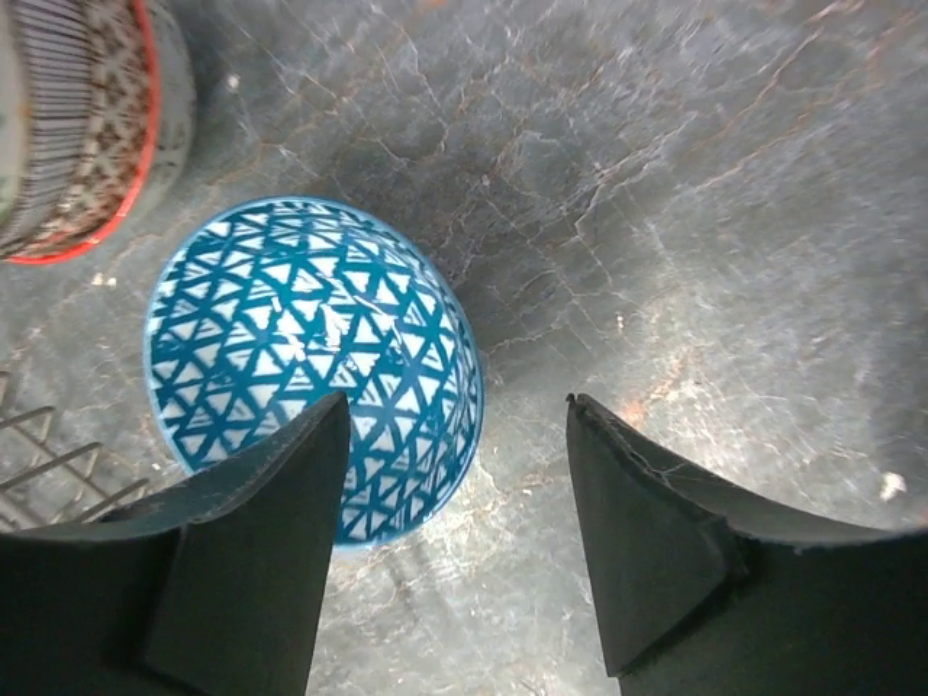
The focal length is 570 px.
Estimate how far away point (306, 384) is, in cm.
21.0
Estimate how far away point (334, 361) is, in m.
0.210
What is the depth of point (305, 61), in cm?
21.1
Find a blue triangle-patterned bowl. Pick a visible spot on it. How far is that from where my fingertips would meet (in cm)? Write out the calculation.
Where the fingertips would meet: pixel (456, 413), depth ≈ 14.9 cm
Blue triangle-patterned bowl: pixel (313, 361), depth ≈ 20.9 cm
Ahead = object depth - fingertip depth = 20.9 - 14.9 = 6.0 cm
Right of the fingertips ≈ -5.3 cm
Down from the fingertips ≈ -1.2 cm
Straight-line distance = sqrt(ahead^2 + right^2 + down^2) = sqrt(6.0^2 + (-5.3)^2 + (-1.2)^2) = 8.1 cm
